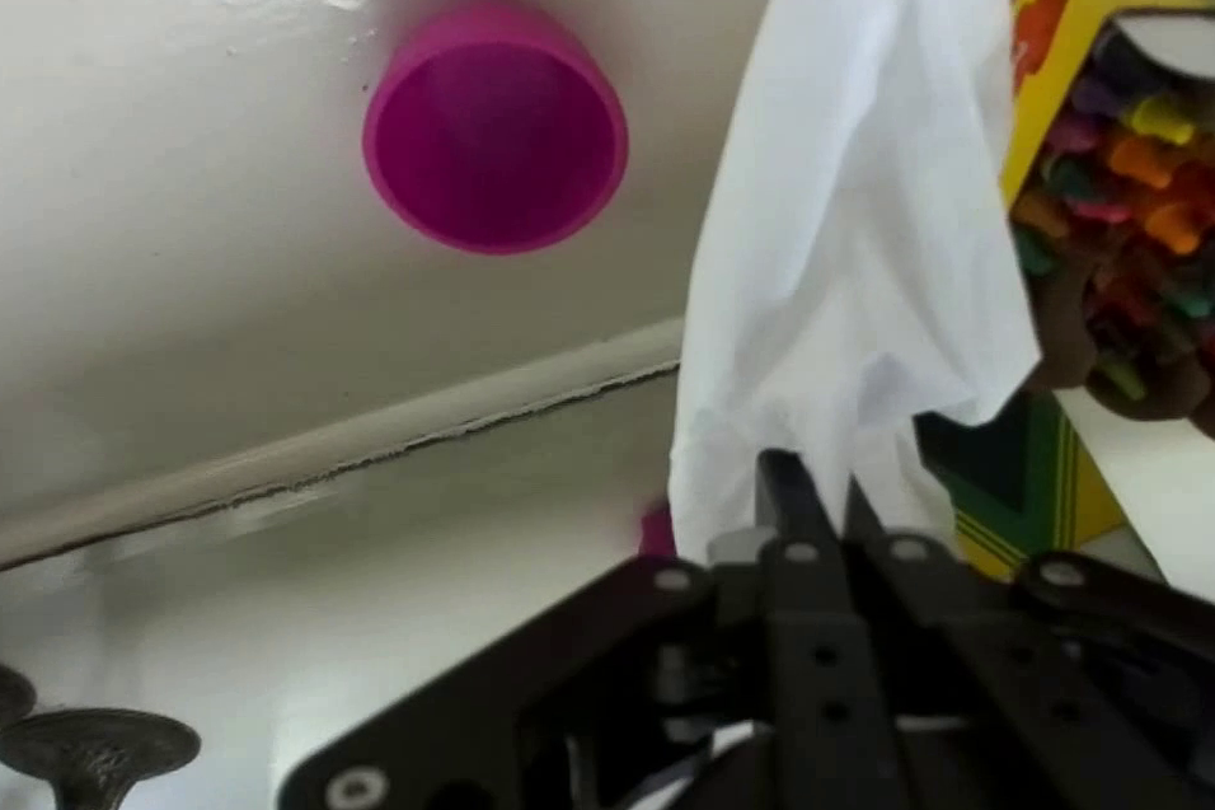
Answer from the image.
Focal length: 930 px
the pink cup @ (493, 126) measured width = 59 millimeters.
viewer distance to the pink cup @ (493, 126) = 233 millimeters.
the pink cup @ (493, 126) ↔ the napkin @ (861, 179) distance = 117 millimeters.
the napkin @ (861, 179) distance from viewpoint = 147 millimeters.
